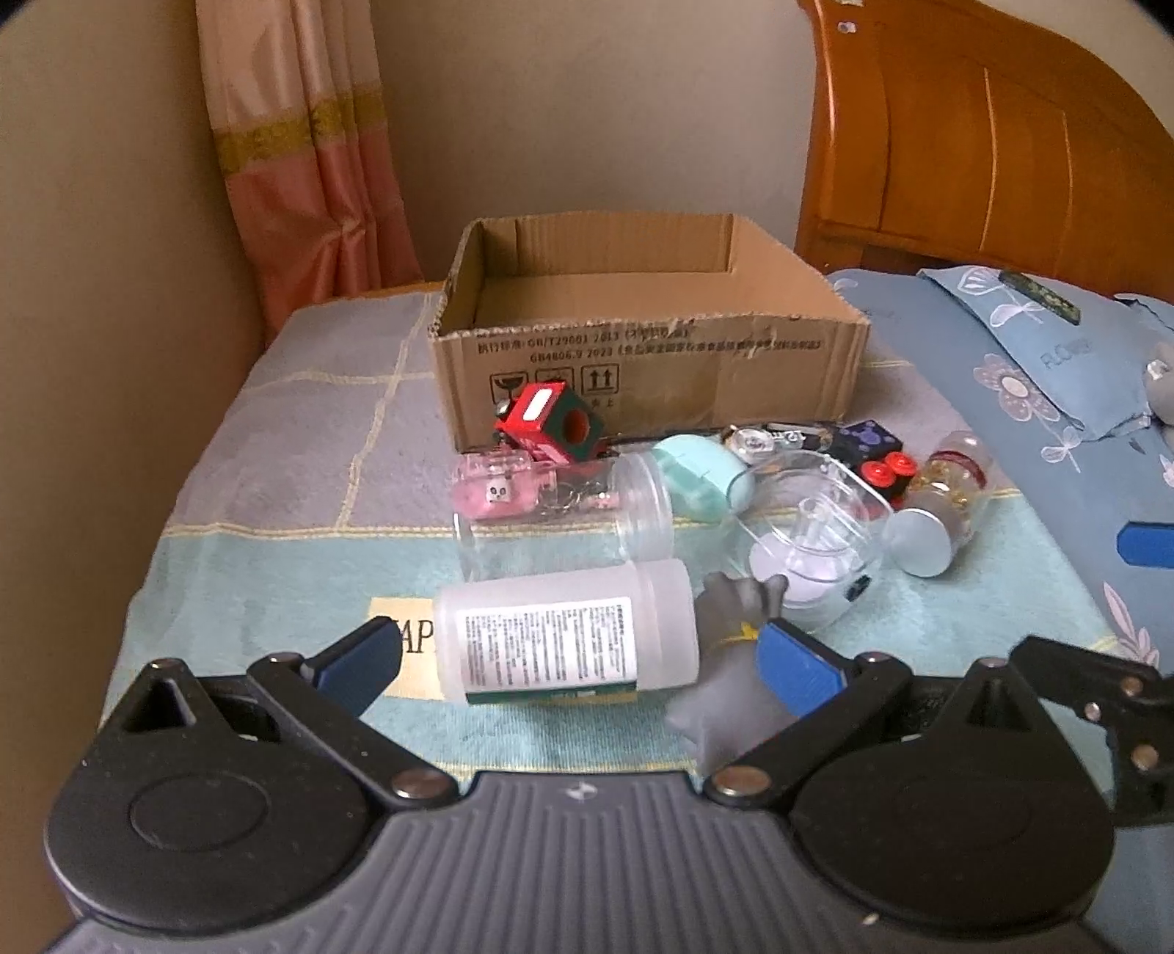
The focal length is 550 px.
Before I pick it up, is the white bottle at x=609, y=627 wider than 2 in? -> nope
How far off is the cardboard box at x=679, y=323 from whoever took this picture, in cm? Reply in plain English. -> The depth of the cardboard box at x=679, y=323 is 26.8 cm.
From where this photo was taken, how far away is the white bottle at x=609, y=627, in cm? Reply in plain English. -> In this image, the depth of the white bottle at x=609, y=627 is roughly 16.4 cm.
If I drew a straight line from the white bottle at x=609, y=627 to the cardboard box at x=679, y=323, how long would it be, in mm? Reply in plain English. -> As the crow flies, the white bottle at x=609, y=627 to the cardboard box at x=679, y=323 is 171 mm.
